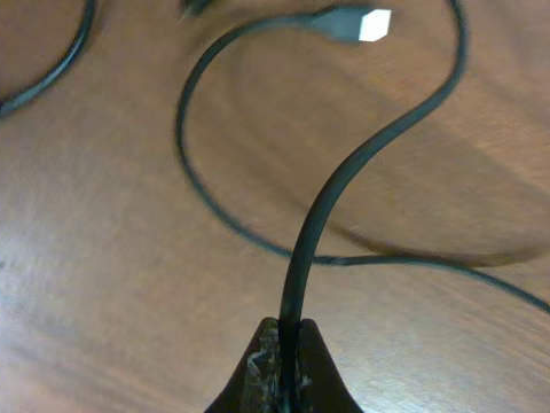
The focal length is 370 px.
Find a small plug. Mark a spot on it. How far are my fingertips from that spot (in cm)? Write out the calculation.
Where the fingertips would meet: pixel (291, 339), depth ≈ 9.5 cm
Small plug: pixel (352, 23), depth ≈ 22.8 cm
Ahead = object depth - fingertip depth = 22.8 - 9.5 = 13.3 cm
Right of the fingertips ≈ 3.6 cm
Down from the fingertips ≈ -14.7 cm
Distance = sqrt(ahead^2 + right^2 + down^2) = sqrt(13.3^2 + 3.6^2 + (-14.7)^2) = 20.1 cm
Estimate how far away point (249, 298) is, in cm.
24.4
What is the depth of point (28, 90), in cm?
22.7
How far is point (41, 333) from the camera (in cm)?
24.2
